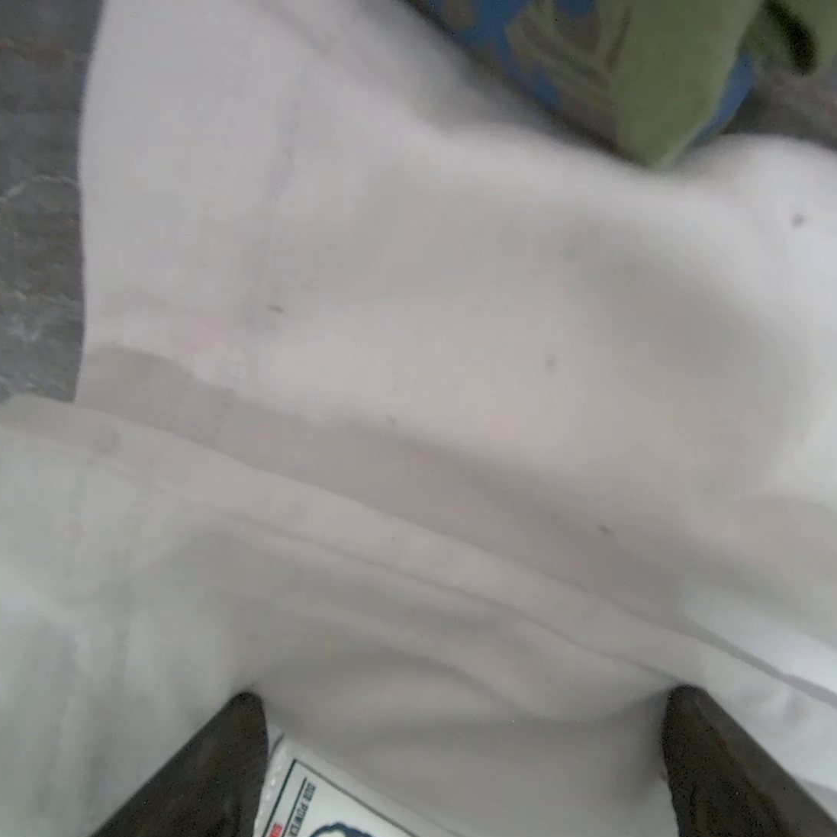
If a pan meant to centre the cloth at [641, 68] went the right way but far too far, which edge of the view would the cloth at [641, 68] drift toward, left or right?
left
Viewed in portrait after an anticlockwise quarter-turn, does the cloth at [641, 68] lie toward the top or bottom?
top
